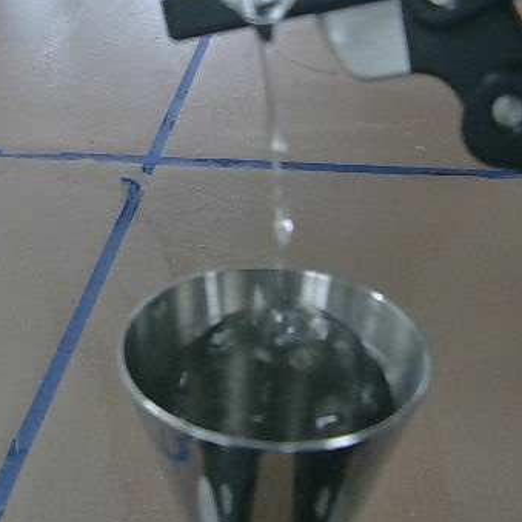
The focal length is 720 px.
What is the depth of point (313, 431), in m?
0.12
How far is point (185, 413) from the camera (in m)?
0.13
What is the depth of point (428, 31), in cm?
10.9
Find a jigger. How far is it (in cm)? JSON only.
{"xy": [254, 495], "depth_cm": 9.7}
